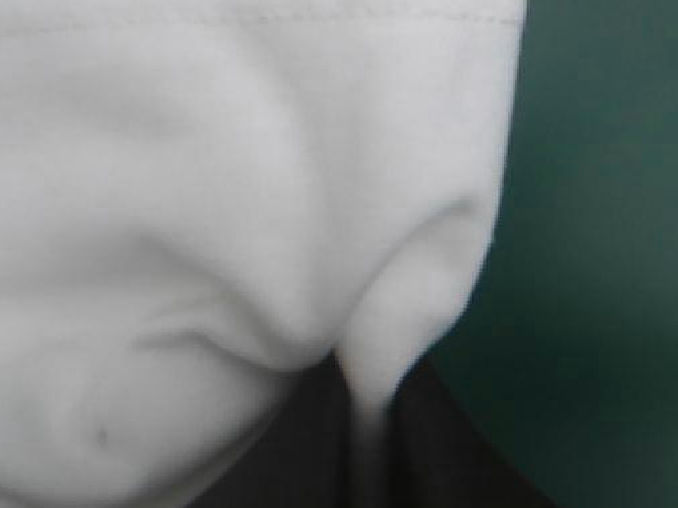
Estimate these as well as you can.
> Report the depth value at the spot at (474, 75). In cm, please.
10.1 cm.
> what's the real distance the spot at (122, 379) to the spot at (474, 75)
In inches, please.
They're about 2.9 in apart.
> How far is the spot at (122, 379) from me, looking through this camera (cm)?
The spot at (122, 379) sits about 11.0 cm away.
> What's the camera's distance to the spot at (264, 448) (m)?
0.085 m, roughly.
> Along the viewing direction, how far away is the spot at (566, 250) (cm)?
Approximately 11.6 cm.
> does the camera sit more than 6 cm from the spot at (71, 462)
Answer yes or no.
Yes.
